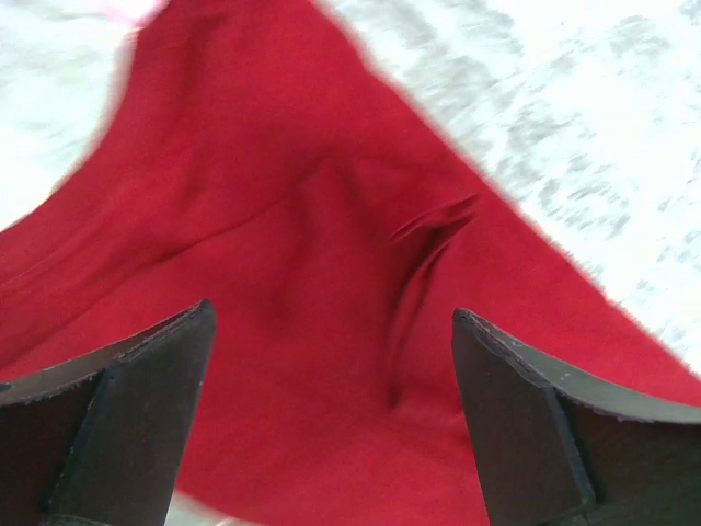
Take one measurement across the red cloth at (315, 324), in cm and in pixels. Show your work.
True size ≈ 22.2 cm
Endpoints: (186, 456), (469, 168)
Size in the image = sqrt((469 - 186)^2 + (456 - 168)^2) = 404 px
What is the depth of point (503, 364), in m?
0.099
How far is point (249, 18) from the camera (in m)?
0.189
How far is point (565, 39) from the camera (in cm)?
22.6
